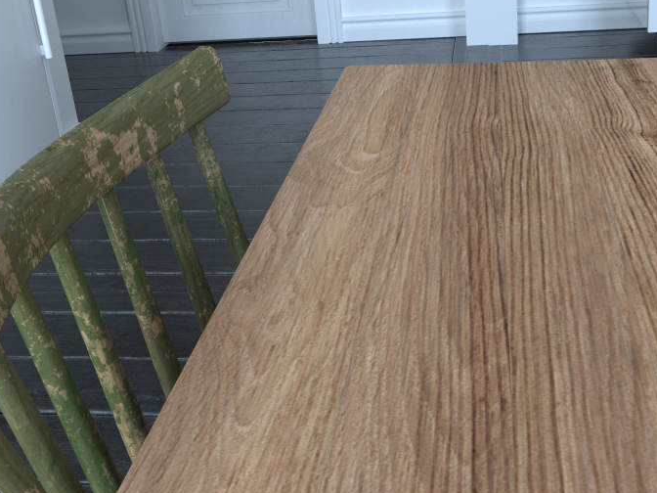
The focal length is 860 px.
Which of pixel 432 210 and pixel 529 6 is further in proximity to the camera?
pixel 529 6

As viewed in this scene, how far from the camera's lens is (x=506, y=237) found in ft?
2.00

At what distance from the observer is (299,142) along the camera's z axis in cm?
286

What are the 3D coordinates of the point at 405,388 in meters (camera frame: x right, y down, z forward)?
(0.04, 0.08, 0.47)

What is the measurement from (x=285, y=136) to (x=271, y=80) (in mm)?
692

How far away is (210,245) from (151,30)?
7.25 ft

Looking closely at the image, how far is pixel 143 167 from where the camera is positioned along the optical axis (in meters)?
2.78

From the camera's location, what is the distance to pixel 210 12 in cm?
411

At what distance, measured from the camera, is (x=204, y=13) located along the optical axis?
412 cm

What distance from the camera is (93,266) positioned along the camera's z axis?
2206 mm

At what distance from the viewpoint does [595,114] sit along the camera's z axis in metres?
0.81

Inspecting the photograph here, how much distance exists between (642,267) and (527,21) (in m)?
3.46

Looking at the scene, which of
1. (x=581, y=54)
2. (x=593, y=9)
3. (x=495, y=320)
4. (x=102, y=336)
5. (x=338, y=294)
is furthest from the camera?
(x=593, y=9)

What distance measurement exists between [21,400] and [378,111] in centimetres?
50

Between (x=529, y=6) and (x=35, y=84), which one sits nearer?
(x=35, y=84)

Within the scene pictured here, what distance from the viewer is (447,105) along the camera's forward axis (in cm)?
87

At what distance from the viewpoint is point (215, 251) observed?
221 centimetres

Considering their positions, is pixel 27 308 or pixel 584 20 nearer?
pixel 27 308

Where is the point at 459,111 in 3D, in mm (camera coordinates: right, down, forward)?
(133, -136, 855)

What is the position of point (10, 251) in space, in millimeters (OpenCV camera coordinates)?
(-178, 2, 494)

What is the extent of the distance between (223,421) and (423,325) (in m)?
0.13

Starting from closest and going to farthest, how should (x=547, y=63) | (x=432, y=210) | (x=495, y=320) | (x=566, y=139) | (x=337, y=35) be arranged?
(x=495, y=320) → (x=432, y=210) → (x=566, y=139) → (x=547, y=63) → (x=337, y=35)

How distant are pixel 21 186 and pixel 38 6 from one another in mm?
2065
